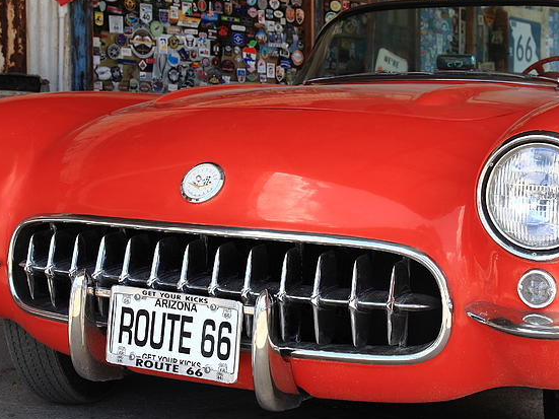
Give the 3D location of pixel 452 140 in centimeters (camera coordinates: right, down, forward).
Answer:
(39, -15, 203)

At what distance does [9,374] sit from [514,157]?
6.86 ft

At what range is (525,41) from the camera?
147 inches

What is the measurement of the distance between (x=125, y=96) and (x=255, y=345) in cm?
136

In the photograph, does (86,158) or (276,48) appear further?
(276,48)

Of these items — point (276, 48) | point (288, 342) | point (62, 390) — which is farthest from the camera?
point (276, 48)

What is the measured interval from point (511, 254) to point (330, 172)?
1.46 ft

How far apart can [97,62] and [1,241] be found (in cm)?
381

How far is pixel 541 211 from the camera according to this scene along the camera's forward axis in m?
1.82

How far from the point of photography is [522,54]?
326cm

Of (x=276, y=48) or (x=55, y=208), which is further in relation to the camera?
(x=276, y=48)

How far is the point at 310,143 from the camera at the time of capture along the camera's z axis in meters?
2.12

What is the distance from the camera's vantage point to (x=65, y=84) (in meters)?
5.80

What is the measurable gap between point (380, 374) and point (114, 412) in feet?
3.65

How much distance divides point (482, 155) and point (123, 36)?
4.61 m

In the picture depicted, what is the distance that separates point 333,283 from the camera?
6.70 feet

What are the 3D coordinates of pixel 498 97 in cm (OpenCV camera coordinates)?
(57, -29, 234)

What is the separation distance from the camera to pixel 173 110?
2485 mm

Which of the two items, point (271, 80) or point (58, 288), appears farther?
point (271, 80)

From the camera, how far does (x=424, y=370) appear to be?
1930 millimetres

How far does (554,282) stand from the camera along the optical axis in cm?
181

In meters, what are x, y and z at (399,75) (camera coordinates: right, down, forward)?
(0.40, -0.45, 3.06)

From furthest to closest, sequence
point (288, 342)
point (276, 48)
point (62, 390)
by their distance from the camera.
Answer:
point (276, 48), point (62, 390), point (288, 342)
